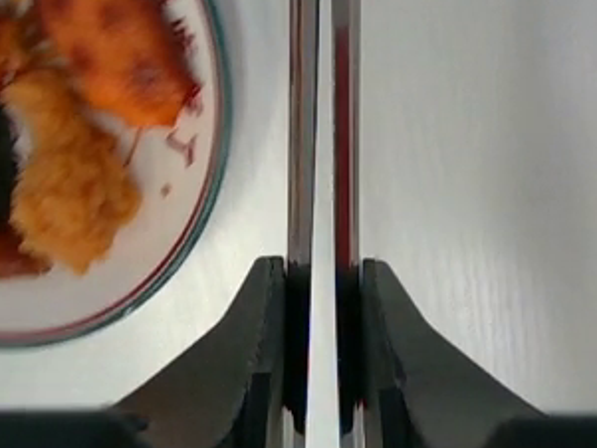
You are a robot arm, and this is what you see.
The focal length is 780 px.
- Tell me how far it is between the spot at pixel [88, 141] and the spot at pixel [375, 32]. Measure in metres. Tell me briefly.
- About 0.104 metres, straight-line.
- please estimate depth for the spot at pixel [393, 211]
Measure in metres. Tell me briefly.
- The spot at pixel [393, 211] sits about 0.275 metres away.
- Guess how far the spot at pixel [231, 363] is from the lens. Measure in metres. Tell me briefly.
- Depth: 0.094 metres.
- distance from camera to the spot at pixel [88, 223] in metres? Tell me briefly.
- That's 0.257 metres.
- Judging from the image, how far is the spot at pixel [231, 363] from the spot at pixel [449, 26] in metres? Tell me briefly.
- ~0.185 metres
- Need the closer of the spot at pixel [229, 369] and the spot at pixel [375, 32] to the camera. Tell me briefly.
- It's the spot at pixel [229, 369].
